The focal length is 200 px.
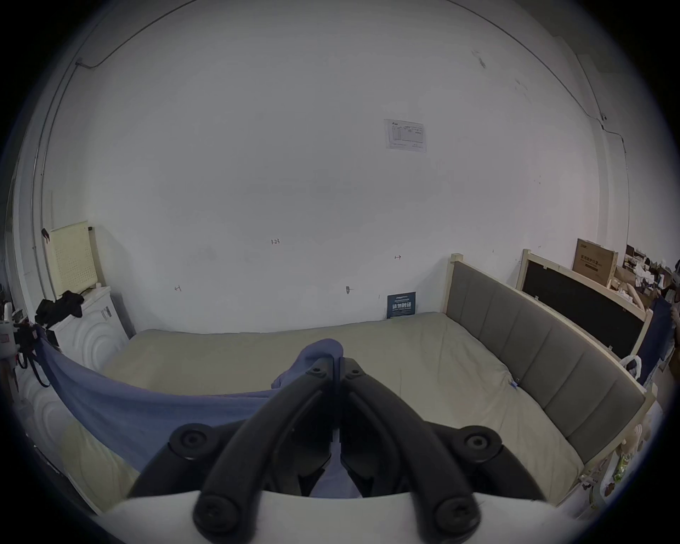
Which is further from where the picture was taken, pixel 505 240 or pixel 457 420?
pixel 505 240

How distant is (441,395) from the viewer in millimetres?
553

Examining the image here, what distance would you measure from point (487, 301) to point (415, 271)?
430 mm

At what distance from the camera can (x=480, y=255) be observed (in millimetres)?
1098

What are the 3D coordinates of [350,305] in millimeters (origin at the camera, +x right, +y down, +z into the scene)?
(53, 177, 1068)

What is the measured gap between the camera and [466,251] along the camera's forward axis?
1.073 meters

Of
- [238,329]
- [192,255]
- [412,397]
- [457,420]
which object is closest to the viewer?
[457,420]

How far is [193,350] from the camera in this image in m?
0.802

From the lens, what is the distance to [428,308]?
1.153m

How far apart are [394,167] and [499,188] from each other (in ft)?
2.552

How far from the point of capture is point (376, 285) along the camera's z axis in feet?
3.460

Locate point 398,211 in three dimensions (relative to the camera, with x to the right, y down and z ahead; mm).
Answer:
(290, -304, 945)

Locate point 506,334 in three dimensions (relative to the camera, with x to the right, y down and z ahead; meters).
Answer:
(0.657, 0.244, 0.594)

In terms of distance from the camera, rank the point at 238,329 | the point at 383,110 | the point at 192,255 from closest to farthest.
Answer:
1. the point at 383,110
2. the point at 192,255
3. the point at 238,329

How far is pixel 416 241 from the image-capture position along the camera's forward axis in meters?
1.007

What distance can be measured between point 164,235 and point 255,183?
23.43 inches

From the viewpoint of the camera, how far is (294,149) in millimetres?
790

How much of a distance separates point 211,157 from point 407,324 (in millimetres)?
1301

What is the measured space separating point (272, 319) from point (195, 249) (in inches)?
22.06

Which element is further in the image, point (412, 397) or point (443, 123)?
point (443, 123)

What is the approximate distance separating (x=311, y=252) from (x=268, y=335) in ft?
1.584

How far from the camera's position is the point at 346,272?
1.009 metres

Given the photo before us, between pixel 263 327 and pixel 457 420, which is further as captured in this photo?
pixel 263 327
